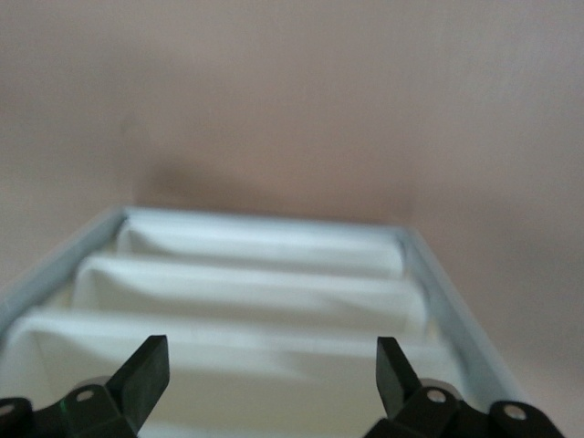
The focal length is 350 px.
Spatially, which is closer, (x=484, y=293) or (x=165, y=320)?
(x=165, y=320)

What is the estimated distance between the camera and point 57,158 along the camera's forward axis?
32.3 cm

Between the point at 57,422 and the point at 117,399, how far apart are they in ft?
0.055

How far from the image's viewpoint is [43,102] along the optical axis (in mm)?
302

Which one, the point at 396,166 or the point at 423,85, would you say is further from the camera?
the point at 396,166

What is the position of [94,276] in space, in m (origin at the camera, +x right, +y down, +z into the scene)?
(-0.149, 0.040, 0.262)

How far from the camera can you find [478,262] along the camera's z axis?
34.9 centimetres

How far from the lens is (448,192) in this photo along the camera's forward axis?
319 mm

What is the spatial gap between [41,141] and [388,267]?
0.335 m

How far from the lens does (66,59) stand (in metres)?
0.287

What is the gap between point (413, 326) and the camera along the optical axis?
27.1 centimetres

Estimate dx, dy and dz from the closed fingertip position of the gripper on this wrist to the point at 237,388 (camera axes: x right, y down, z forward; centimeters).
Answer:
(-2.6, 4.3, 5.9)

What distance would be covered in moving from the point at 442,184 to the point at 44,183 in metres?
0.372

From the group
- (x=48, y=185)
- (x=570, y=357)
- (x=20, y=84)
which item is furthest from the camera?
(x=570, y=357)

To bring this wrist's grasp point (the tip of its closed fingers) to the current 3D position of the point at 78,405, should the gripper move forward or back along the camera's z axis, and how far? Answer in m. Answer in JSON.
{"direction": "back", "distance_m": 0.063}

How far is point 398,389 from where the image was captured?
116 millimetres

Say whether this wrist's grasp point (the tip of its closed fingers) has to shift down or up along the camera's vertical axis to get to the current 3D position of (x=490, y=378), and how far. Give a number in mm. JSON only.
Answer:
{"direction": "down", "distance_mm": 27}

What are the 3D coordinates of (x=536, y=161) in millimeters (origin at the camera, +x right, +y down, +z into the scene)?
(209, -53, 304)

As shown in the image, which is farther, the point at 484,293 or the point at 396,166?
the point at 484,293

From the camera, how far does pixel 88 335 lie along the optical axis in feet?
0.674

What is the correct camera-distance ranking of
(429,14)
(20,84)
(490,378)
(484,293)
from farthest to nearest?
(484,293)
(20,84)
(429,14)
(490,378)

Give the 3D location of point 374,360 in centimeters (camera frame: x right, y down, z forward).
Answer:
(4.8, 8.4, 21.3)

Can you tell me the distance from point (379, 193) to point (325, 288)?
4.26 inches

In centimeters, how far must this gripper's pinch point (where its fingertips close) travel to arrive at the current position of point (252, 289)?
10.8

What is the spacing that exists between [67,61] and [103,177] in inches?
3.91

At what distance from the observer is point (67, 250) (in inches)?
10.33

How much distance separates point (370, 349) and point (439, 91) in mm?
209
